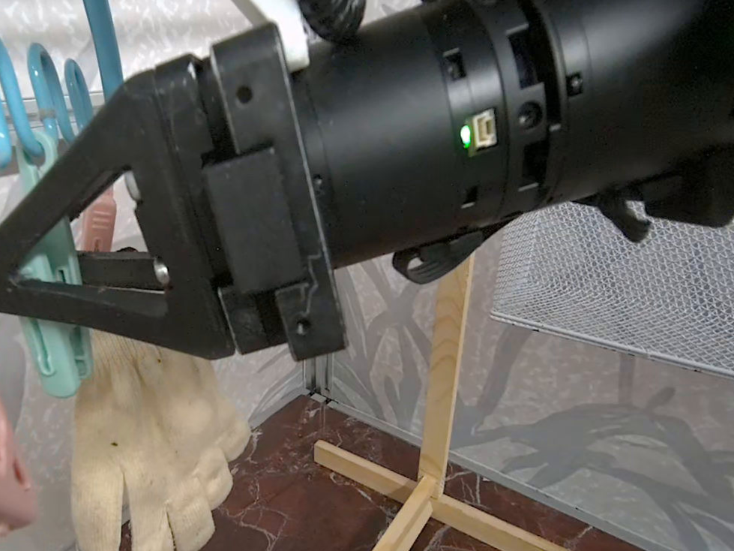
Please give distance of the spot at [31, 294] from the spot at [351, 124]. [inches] 3.8 in.
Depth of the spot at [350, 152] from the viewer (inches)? 4.9 in.
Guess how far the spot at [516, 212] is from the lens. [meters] 0.152 m.
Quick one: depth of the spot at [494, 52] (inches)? 5.1 in.
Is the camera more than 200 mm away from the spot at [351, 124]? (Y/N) N.
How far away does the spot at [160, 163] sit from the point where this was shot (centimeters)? 10.5 cm.
